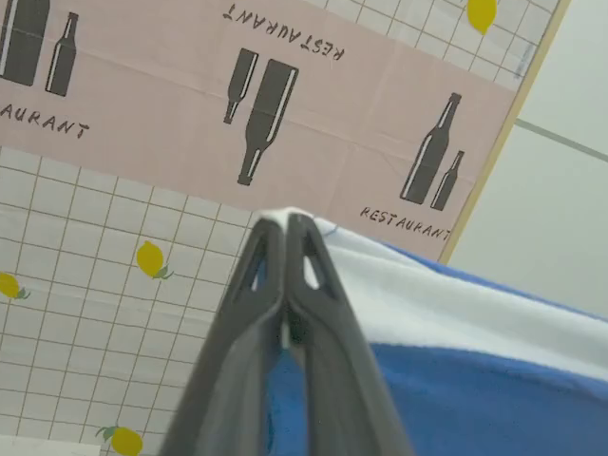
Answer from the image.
camera proximity the point at <511, 109> vs the point at <54, 311>	The point at <54, 311>
the point at <27, 38>/the point at <480, 54> farther from lens	The point at <480, 54>
point-to-point distance the point at <50, 343>–the point at <27, 38>	17.0 inches
depth to the point at <107, 426>	29.9 inches
the point at <583, 219>/the point at <50, 343> closer to camera	The point at <50, 343>
